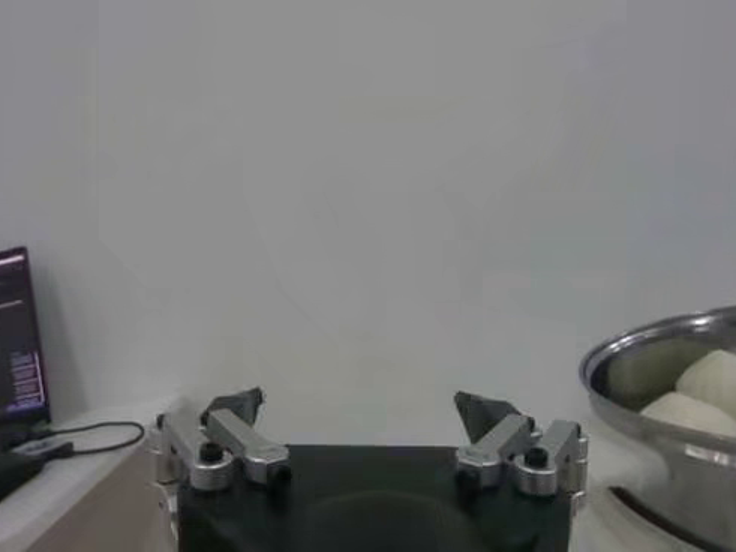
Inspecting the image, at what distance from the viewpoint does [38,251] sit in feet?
2.34

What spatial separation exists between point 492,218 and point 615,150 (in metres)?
0.17

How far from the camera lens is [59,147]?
703 millimetres

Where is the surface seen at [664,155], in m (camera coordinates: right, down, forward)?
(0.375, -0.153, 0.642)

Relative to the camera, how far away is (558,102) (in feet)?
2.14

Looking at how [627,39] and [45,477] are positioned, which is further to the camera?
[627,39]

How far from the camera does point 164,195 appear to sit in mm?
695

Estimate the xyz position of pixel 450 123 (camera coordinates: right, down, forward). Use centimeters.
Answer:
(10.9, -20.2, 66.3)

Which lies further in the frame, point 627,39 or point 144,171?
point 144,171

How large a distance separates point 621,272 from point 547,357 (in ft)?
0.48

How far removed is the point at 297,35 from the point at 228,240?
11.79 inches

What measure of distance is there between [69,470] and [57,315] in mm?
300

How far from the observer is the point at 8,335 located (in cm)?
69.1

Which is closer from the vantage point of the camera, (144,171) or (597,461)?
(597,461)

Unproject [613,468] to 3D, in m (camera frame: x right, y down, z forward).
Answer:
(0.156, 0.122, 0.319)

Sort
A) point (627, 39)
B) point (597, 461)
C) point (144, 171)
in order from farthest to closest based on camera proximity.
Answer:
point (144, 171), point (627, 39), point (597, 461)

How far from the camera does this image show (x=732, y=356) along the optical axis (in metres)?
0.44

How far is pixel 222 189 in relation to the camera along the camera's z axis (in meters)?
0.69

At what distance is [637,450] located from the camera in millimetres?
326

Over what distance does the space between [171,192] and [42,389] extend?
0.34 m

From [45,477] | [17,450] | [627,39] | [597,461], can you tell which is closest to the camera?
[597,461]

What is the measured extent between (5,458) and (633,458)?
1.883 ft

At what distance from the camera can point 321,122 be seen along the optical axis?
0.68 meters
